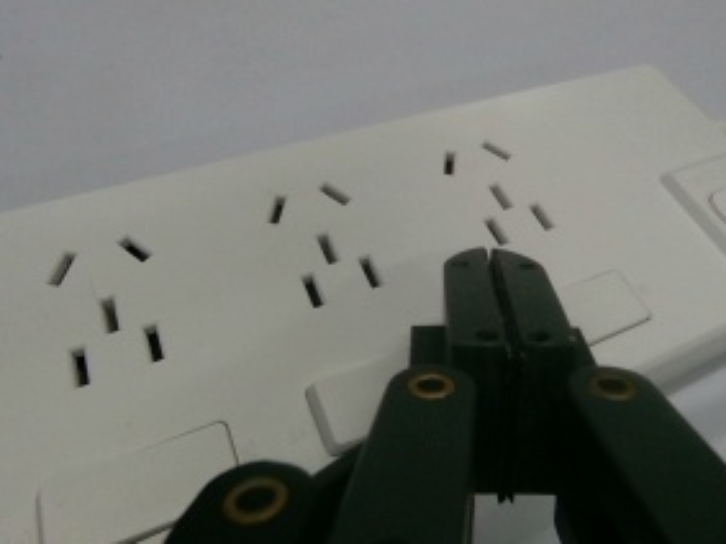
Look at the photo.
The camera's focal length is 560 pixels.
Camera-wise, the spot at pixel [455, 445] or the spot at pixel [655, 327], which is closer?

the spot at pixel [455, 445]

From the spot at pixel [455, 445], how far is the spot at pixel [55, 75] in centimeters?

18.9 cm

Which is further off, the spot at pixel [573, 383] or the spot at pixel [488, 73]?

the spot at pixel [488, 73]

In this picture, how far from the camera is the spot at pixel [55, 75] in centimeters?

19.2 cm

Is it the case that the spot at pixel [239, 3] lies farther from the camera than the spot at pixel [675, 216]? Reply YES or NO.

YES

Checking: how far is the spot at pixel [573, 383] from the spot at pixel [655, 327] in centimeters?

5.6 cm

